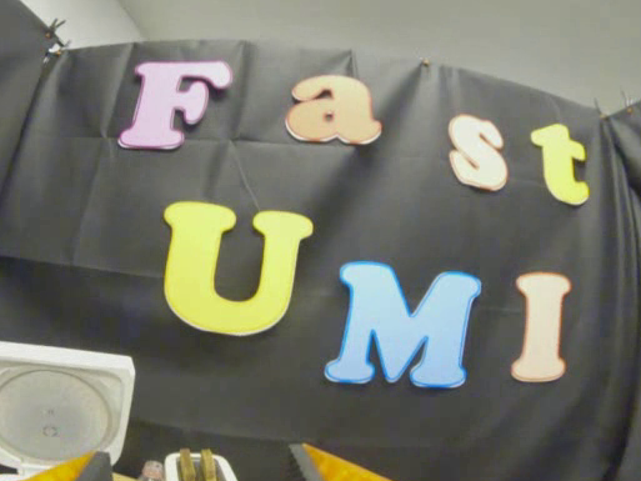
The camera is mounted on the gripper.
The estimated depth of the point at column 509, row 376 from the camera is 844 mm.
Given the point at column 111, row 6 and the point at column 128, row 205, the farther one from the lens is the point at column 111, row 6.
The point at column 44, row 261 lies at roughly 853 mm from the camera.
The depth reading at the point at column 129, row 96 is 1034 mm.
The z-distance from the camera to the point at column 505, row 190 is 1017 mm.
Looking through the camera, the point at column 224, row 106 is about 1051 mm away.
